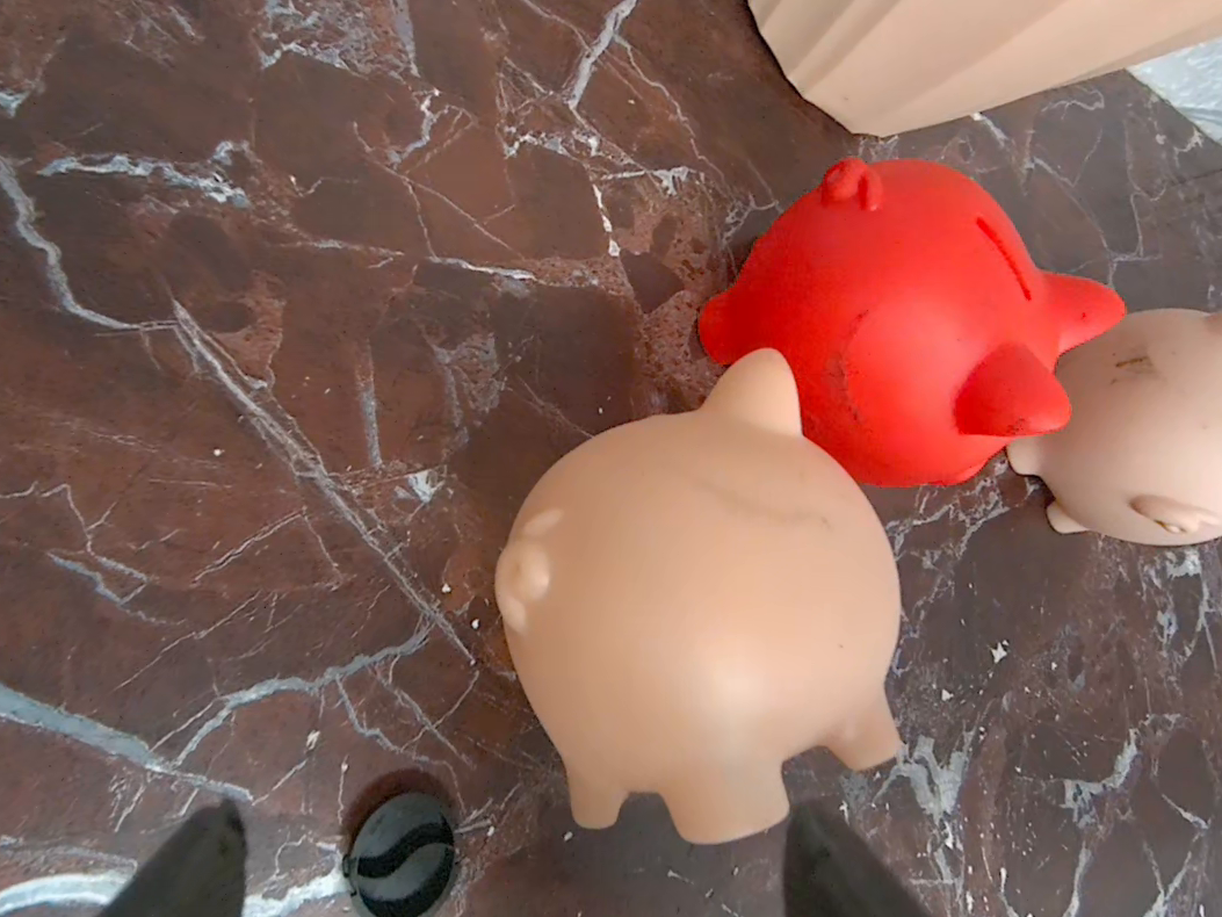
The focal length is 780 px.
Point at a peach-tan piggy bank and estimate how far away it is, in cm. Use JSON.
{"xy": [695, 563], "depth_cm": 19.4}
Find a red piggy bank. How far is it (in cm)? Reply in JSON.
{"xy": [920, 326], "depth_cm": 25.8}
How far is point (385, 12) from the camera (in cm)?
27.4
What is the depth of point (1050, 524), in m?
0.44
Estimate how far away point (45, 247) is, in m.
0.21
